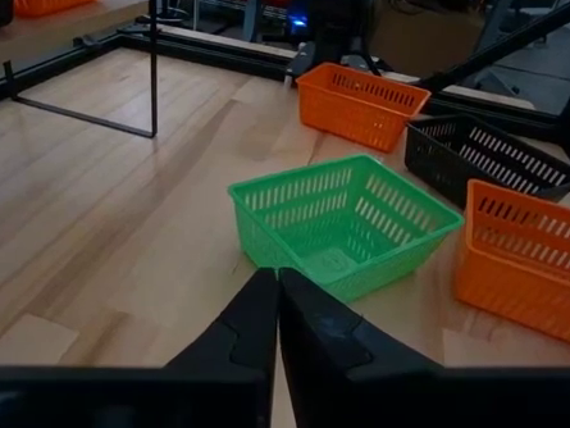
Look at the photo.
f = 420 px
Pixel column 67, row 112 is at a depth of 19.7 in.
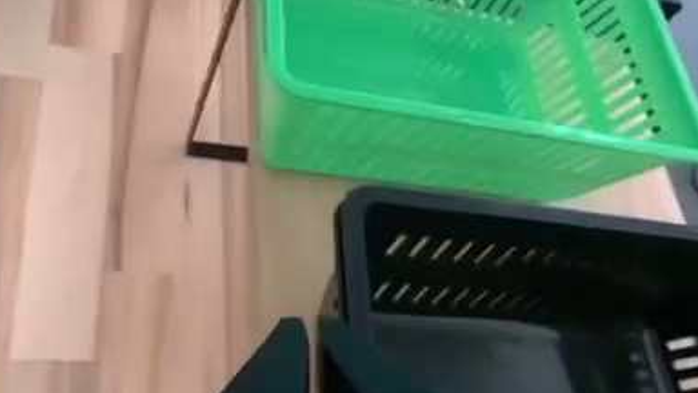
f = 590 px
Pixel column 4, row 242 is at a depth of 11.4 in.
